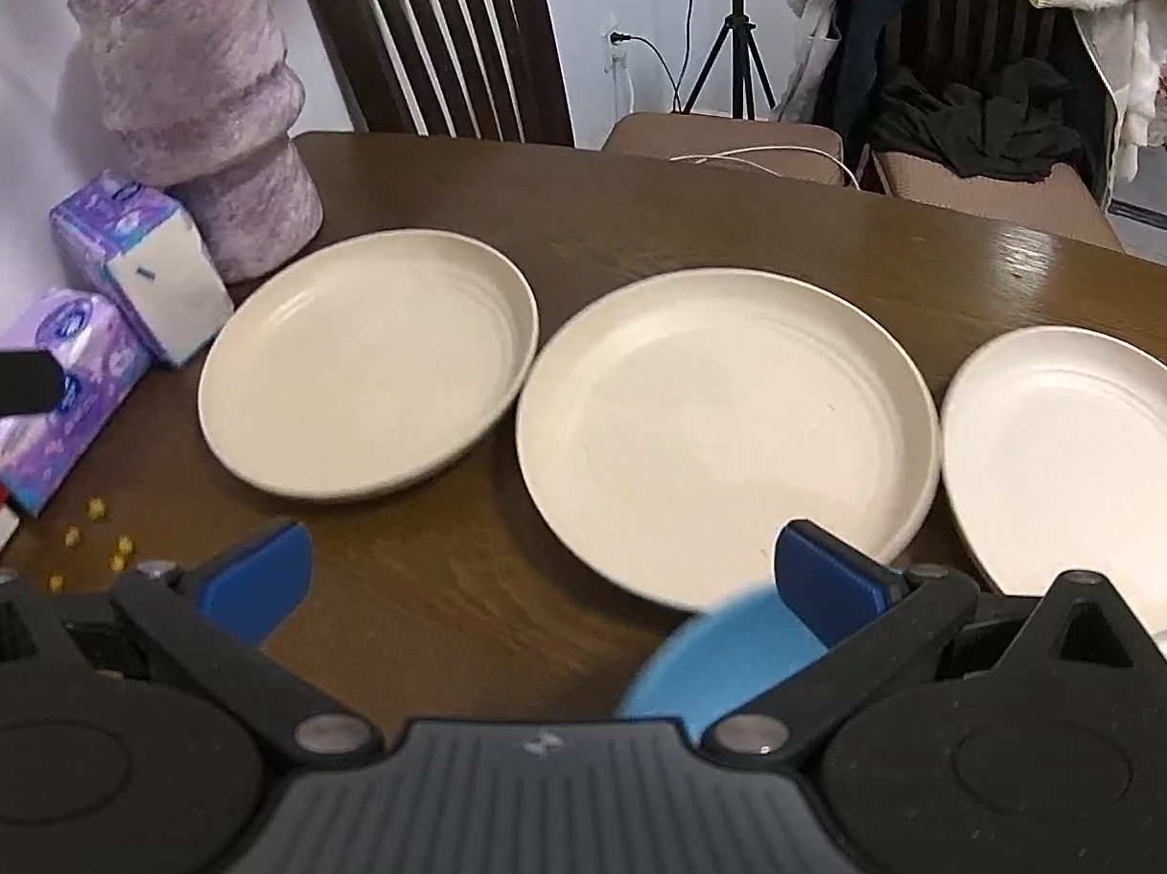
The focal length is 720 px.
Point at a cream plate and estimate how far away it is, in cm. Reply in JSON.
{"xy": [386, 351], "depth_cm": 40.7}
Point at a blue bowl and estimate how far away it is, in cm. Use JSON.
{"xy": [733, 654], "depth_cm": 21.5}
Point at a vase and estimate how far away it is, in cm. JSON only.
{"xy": [199, 96], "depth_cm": 37.3}
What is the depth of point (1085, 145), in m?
0.883
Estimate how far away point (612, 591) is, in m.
0.295
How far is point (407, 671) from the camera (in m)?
0.279
